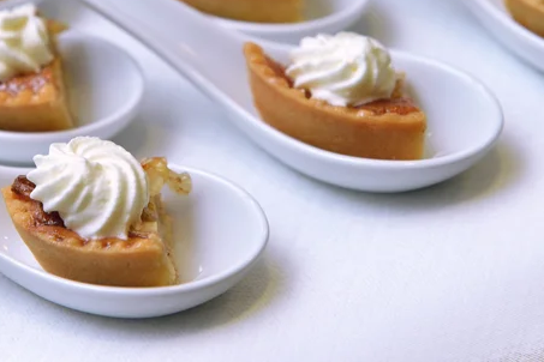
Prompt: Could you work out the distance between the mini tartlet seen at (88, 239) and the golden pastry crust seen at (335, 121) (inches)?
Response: 2

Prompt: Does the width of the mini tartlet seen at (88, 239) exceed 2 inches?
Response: No

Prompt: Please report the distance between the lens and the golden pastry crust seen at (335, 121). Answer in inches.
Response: 12

